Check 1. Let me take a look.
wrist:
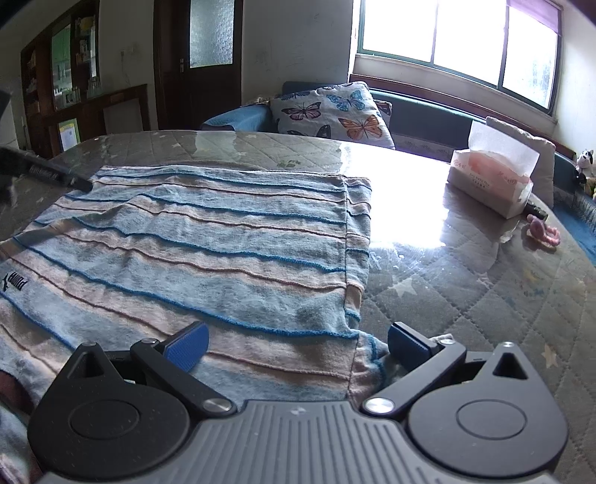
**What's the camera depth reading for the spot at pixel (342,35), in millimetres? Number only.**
1404

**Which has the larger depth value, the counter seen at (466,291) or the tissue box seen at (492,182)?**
tissue box

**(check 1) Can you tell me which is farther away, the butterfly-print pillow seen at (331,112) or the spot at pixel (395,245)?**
butterfly-print pillow seen at (331,112)

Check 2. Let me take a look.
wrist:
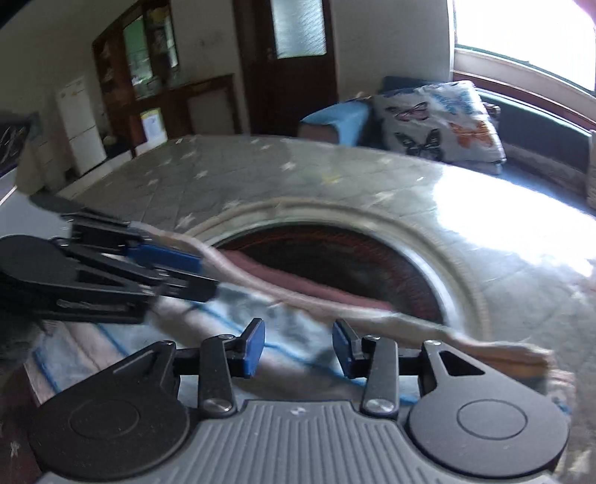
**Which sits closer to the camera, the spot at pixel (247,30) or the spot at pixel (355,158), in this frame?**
spot at pixel (355,158)

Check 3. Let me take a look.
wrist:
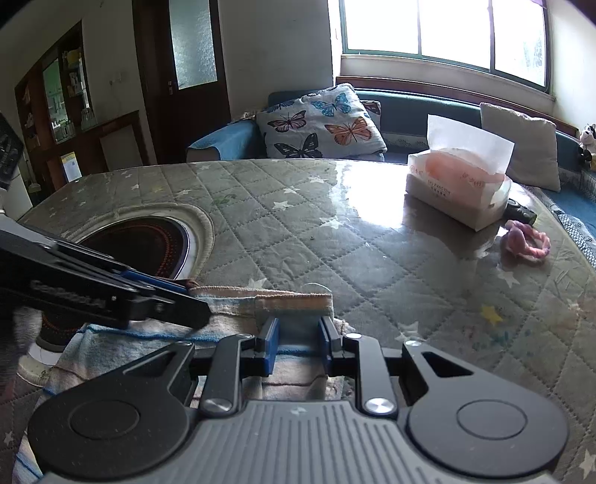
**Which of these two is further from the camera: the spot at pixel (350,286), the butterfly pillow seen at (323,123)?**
butterfly pillow seen at (323,123)

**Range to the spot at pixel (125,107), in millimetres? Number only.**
1967

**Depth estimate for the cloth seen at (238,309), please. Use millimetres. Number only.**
164

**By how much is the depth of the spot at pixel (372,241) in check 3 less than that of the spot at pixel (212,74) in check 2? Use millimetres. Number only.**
1804

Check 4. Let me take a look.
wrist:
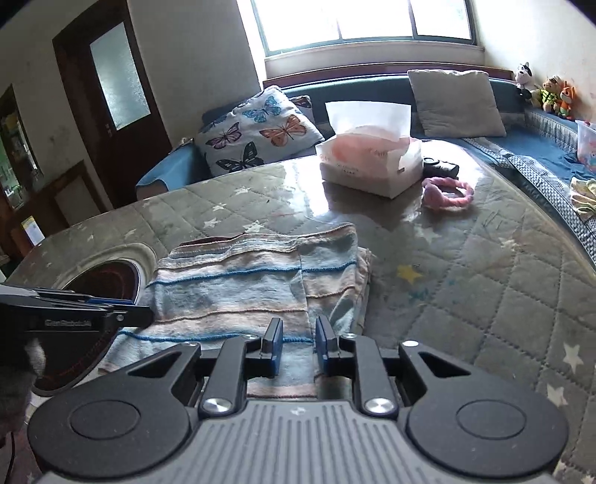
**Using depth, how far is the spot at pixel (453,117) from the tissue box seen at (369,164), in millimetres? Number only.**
1559

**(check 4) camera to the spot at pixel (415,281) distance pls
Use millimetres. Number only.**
212

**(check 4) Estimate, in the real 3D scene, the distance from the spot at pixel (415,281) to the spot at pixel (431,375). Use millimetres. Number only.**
160

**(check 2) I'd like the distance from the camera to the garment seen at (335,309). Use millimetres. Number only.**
188

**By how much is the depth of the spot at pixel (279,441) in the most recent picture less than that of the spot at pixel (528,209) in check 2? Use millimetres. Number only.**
225

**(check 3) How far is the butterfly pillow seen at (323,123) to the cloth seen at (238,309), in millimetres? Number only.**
1390

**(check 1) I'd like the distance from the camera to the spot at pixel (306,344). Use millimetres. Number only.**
148

